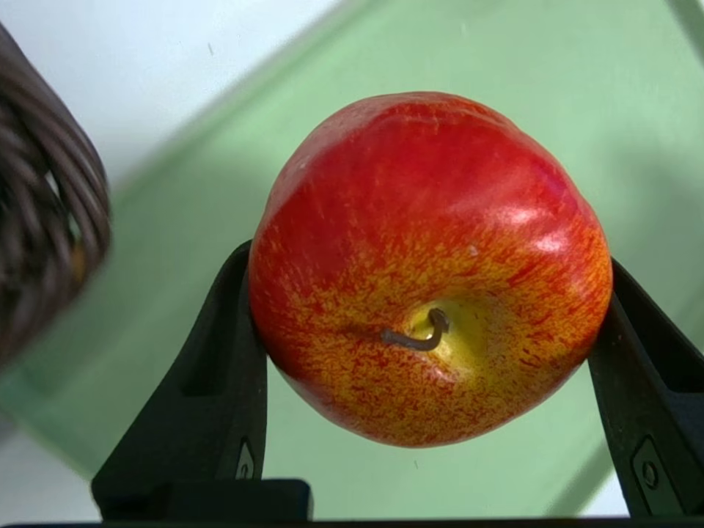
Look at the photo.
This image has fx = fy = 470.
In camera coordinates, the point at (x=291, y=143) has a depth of 214 mm.
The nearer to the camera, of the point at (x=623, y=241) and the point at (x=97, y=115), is the point at (x=97, y=115).
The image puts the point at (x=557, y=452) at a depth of 249 mm.
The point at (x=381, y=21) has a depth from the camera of 221 mm.
